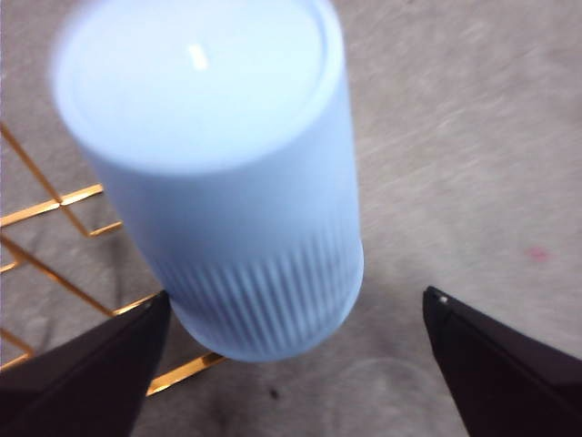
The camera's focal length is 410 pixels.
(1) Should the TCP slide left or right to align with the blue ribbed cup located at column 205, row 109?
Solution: Left, no doubt.
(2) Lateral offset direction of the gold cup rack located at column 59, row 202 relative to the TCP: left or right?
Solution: Left, judging by the image.
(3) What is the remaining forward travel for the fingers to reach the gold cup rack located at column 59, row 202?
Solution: 12.4cm in the pointing direction.
